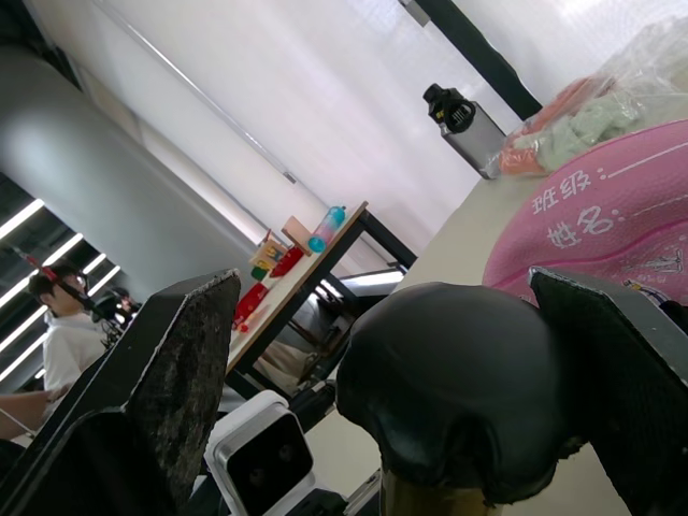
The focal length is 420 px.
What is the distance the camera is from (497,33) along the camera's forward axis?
0.832m

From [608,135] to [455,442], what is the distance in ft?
1.819

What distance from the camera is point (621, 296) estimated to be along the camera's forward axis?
7.1 centimetres

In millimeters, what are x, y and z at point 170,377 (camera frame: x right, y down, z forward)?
(-27, 19, 65)

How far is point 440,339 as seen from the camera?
0.071 meters

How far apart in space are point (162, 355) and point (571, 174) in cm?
20.0

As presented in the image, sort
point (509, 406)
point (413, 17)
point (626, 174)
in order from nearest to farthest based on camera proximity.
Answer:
point (509, 406) < point (626, 174) < point (413, 17)

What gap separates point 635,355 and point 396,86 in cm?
118.2

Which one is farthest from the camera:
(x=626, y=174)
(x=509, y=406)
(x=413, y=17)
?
(x=413, y=17)

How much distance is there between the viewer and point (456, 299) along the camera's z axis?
0.079 m

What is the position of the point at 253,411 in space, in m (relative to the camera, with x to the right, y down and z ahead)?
(-0.045, 0.077, 0.208)

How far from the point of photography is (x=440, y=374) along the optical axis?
66 millimetres

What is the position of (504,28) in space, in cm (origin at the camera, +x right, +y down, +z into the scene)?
(31.4, -44.3, 81.3)

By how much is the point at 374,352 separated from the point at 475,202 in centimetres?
76.2

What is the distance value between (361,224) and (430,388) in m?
1.495

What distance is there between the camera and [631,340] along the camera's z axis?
6.5 centimetres

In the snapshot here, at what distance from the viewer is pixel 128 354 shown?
2.42 inches

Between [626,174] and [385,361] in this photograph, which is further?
[626,174]

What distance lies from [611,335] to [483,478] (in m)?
0.032

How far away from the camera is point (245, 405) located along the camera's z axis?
214mm

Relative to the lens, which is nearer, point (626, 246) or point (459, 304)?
point (459, 304)

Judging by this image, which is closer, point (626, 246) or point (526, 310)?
point (526, 310)

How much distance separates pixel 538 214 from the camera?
0.210 m
